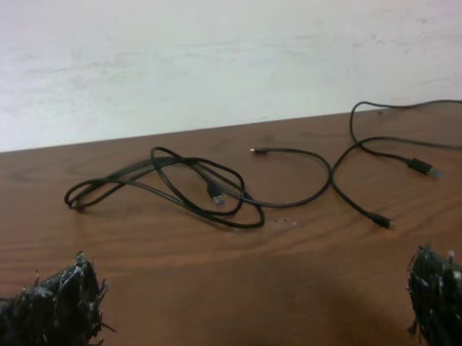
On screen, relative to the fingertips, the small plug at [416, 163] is higher.
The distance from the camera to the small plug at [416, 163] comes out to 0.434 meters.
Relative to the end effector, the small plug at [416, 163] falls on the right.
